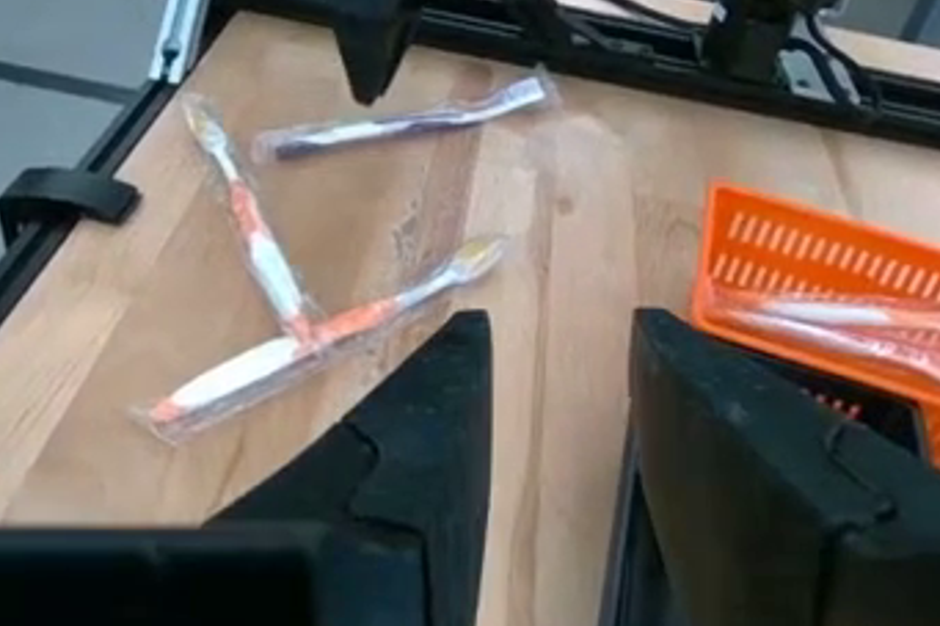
Input: Looking at this frame, how far are the fingertips from the orange bin located at (781, 246)?
A: 0.108 metres B: 0.363 metres C: 0.198 metres
Output: B
